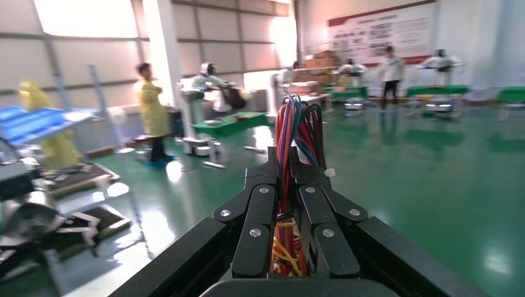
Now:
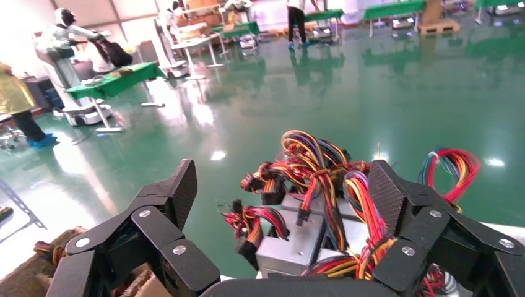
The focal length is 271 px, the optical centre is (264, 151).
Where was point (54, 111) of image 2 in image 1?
[176, 137]
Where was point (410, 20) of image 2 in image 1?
out of view
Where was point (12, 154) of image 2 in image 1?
[140, 167]
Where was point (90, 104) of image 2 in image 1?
[205, 139]
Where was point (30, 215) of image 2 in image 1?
[140, 232]
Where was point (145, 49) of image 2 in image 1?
[258, 97]
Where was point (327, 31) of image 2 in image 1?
[446, 106]
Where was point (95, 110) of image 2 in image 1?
[207, 145]
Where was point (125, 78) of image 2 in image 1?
[239, 123]
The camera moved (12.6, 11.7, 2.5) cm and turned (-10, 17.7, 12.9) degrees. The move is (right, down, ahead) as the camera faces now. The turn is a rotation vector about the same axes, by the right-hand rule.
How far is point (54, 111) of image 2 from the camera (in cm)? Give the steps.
Same point in image 1: (176, 137)
Lens distortion: small
Without the rotation = (176, 137) rotated by (10, -17.7, -12.9) degrees = (60, 117)
Disparity in x = 60 − 54 = 6 px, too small to triangulate
Depth ≈ 464.5 cm
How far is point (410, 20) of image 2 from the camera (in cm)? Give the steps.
Same point in image 1: out of view, so can't triangulate
Depth ≈ 561.5 cm
